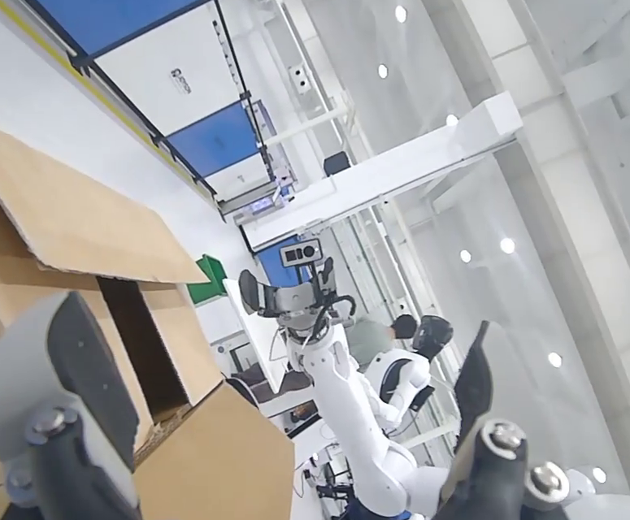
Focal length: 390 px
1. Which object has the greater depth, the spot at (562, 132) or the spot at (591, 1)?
The spot at (562, 132).
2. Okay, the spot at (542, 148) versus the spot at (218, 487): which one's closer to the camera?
The spot at (218, 487).
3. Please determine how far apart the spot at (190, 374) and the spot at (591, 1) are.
504 cm.
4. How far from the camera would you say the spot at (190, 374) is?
36 cm.
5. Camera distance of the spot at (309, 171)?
644 cm.
